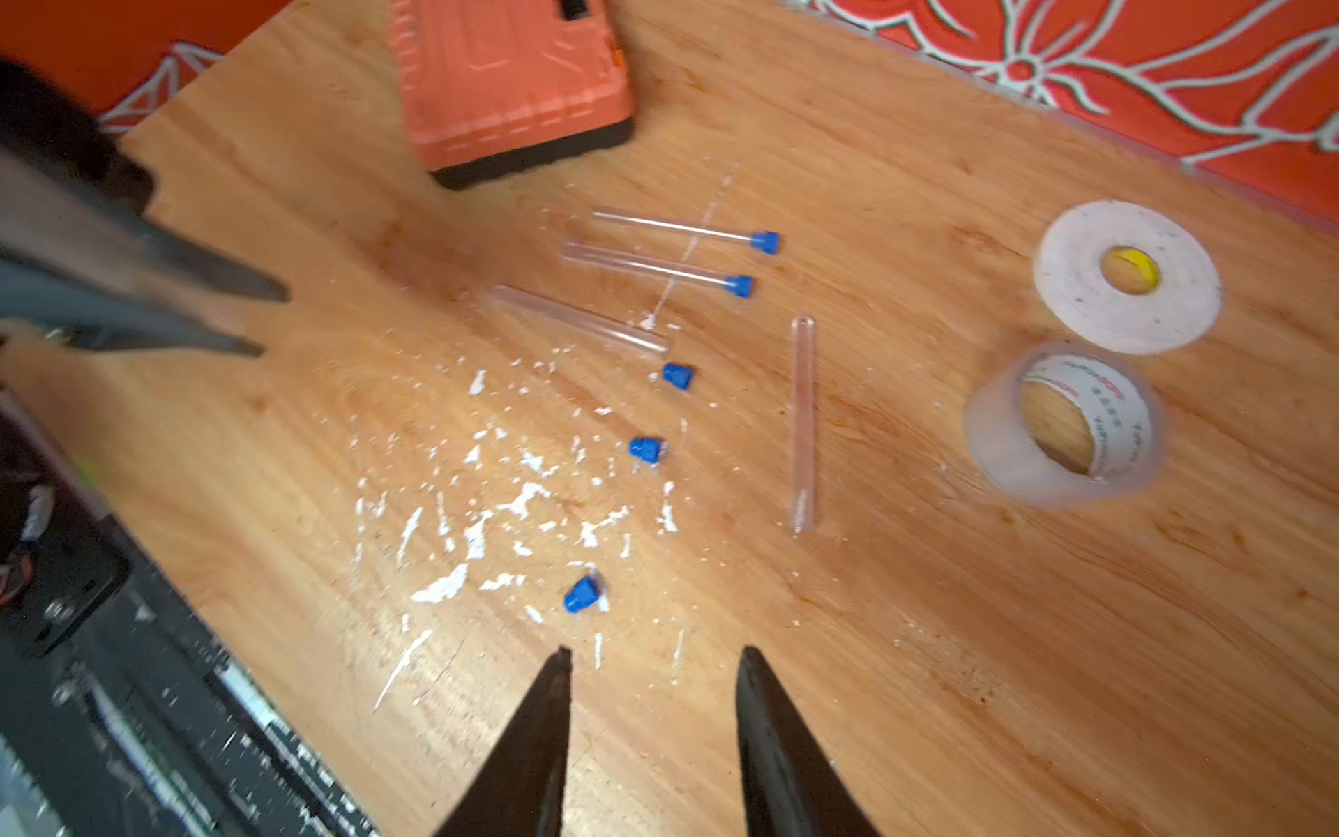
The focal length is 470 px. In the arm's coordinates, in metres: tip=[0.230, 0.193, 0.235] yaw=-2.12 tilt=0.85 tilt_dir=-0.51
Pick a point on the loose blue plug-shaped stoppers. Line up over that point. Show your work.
Loose blue plug-shaped stoppers: pixel (646, 448)
Going straight down, the gripper lands at: (673, 631)
Offset right in the image ≈ -0.018 m
Offset up in the image ≈ 0.111 m
Image right, in the arm's axes = (cos(yaw), sin(yaw)) = (cos(-2.12), sin(-2.12)) = (-0.522, -0.853)
Image up, in the arm's axes = (-sin(yaw), cos(yaw)) = (0.853, -0.522)
Move = offset right * image right + offset up * image up = -0.018 * (-0.522, -0.853) + 0.111 * (0.853, -0.522) = (0.104, -0.043) m
Goal = tip + move = (0.230, 0.193) + (0.104, -0.043) = (0.334, 0.150) m
Distance to move = sqrt(0.104^2 + (-0.043)^2) = 0.113 m
Lined up before moving (within 0.02 m)? 0.113 >= 0.02, so no
